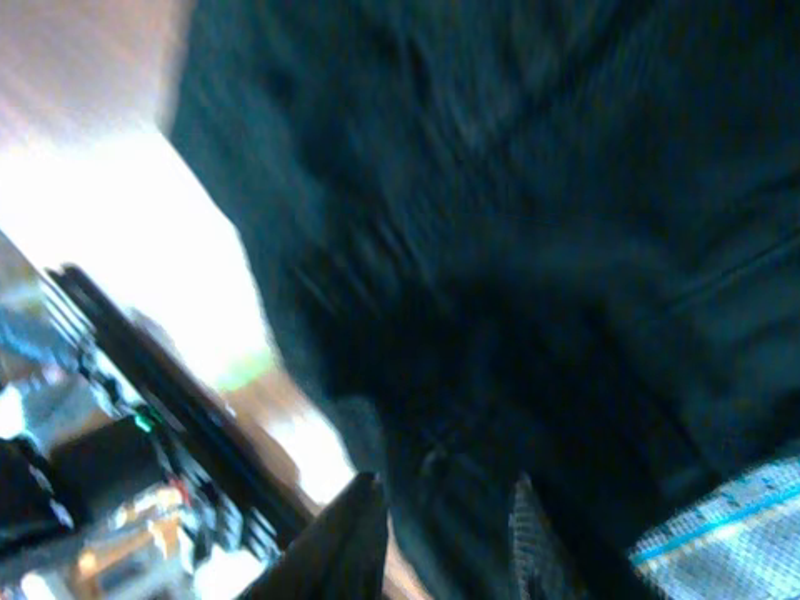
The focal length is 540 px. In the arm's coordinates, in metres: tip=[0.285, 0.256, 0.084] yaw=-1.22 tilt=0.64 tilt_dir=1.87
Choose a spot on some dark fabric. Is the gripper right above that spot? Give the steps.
Dark fabric: at (609, 215)
Spot straight below the gripper: (615, 335)
Gap right in the image ≈ -0.006 m
Gap up in the image ≈ 0.033 m
Image right, in the arm's axes = (cos(yaw), sin(yaw)) = (cos(-1.22), sin(-1.22)) = (0.344, -0.939)
Image up, in the arm's axes = (-sin(yaw), cos(yaw)) = (0.939, 0.344)
Move = gap right × image right + gap up × image up = -0.006 × (0.344, -0.939) + 0.033 × (0.939, 0.344) = (0.029, 0.017) m
New position = tip + move = (0.285, 0.256) + (0.029, 0.017) = (0.314, 0.273) m
Length of the move = √(0.029² + 0.017²) = 0.034 m
Lined up (within 0.02 m)? 0.034 ≥ 0.02, so no
